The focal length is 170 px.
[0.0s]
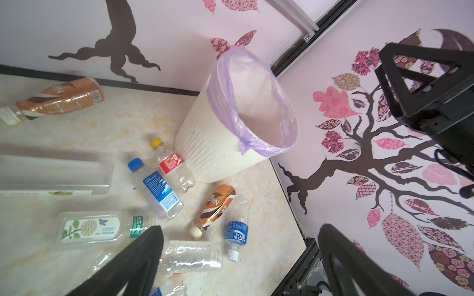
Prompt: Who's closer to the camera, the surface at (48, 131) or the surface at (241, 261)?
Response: The surface at (48, 131).

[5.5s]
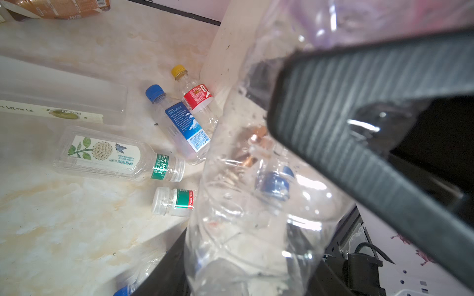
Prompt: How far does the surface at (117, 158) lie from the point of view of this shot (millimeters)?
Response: ~230 mm.

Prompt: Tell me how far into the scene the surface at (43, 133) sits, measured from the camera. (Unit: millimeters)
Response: ~239 mm.

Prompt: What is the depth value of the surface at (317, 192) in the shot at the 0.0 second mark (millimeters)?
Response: ~729 mm.

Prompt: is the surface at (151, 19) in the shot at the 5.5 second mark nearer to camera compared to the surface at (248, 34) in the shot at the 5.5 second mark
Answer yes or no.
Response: No.

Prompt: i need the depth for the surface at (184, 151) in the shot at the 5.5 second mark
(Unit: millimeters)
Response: ~314 mm.

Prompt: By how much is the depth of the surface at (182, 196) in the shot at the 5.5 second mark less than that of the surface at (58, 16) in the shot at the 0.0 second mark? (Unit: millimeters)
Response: 78 mm.

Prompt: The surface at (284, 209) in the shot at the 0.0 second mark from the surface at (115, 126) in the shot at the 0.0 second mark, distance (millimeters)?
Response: ~673 mm.

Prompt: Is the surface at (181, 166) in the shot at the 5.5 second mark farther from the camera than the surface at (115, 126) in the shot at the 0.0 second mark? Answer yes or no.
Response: No.

